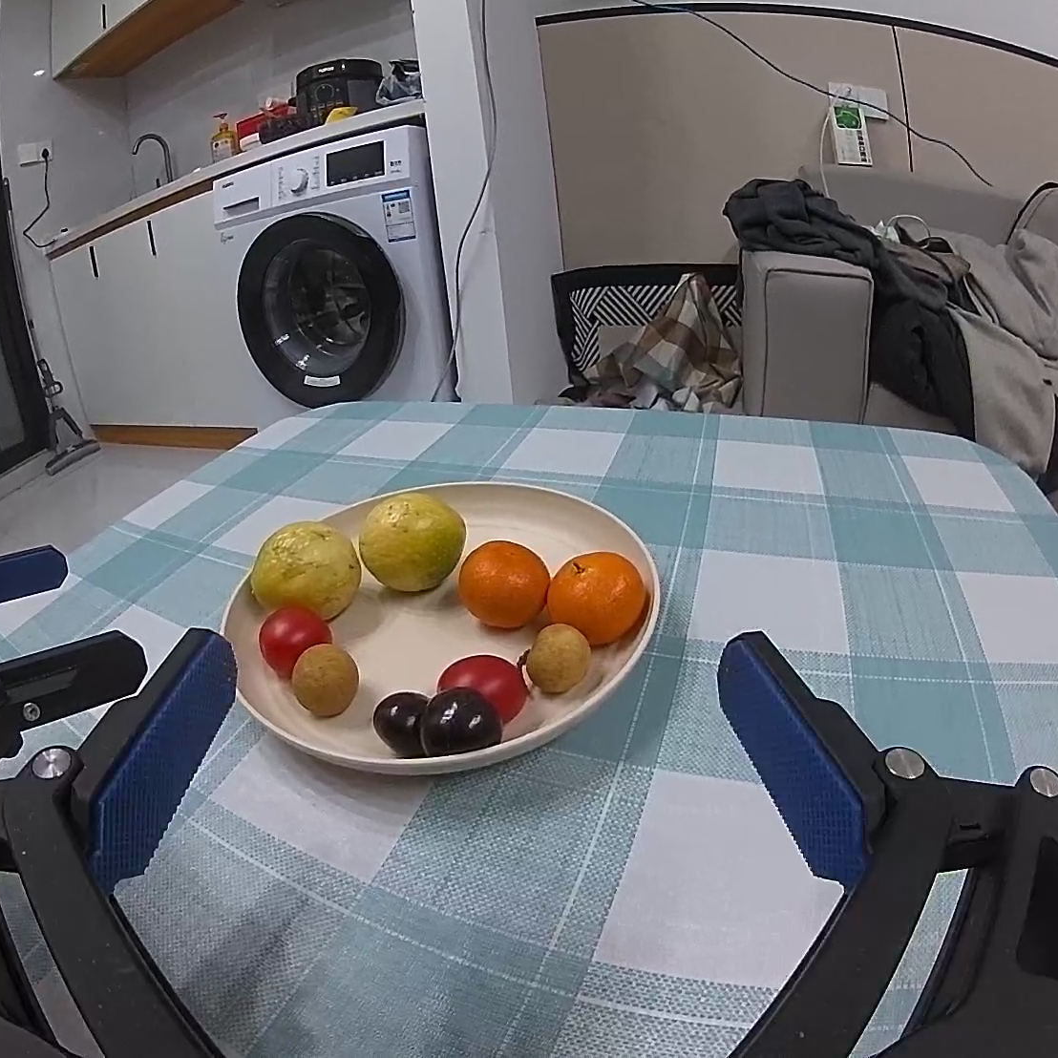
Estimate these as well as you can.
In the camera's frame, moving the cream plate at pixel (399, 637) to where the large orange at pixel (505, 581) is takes 1.9 inches right, 1.1 inches up and 0.6 inches back.
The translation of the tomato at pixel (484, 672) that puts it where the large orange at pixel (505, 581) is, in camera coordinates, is 0.4 inches right, 1.0 inches up and 1.8 inches forward.
